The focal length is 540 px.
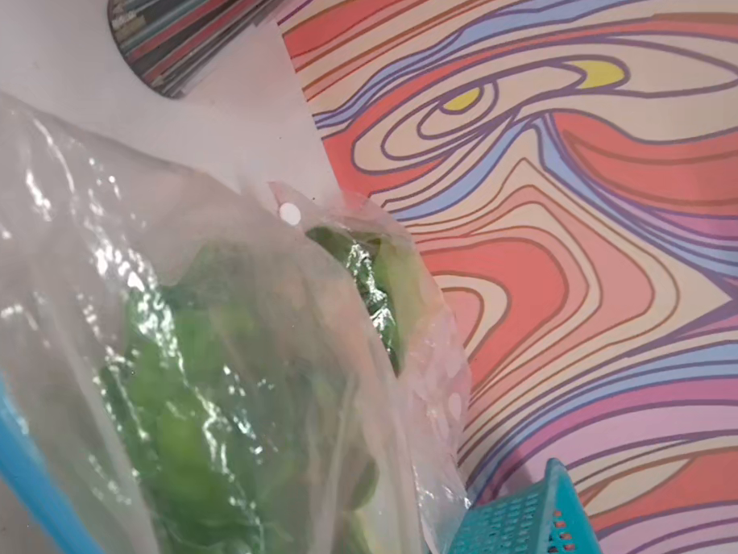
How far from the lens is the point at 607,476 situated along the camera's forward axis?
611mm

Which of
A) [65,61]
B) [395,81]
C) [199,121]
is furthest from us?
[395,81]

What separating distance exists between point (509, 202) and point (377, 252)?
257mm

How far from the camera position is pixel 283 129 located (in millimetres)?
542

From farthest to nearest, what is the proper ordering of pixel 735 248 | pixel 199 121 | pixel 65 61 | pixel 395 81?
pixel 395 81 → pixel 735 248 → pixel 199 121 → pixel 65 61

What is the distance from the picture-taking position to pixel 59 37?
30.6 centimetres

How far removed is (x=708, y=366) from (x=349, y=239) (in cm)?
36.0

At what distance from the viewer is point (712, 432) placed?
0.58 metres

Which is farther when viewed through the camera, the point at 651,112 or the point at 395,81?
the point at 395,81

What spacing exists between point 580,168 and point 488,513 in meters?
0.30

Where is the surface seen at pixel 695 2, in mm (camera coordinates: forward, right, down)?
(557, 239, -198)

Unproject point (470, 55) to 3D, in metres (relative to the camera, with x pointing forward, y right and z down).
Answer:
(0.605, 0.086, -0.198)

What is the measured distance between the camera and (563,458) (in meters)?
0.62

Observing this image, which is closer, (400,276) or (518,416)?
(400,276)

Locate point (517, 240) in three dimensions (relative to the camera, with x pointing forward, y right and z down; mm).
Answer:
(612, 132, -30)

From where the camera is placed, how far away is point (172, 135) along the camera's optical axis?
0.38 meters

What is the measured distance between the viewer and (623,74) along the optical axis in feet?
1.89

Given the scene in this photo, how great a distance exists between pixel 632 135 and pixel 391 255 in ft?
0.92

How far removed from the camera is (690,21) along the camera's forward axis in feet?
1.83

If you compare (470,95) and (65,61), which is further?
(470,95)

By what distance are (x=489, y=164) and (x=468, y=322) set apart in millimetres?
149

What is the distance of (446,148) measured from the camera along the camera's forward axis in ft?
2.04

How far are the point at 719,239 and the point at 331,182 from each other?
320 millimetres
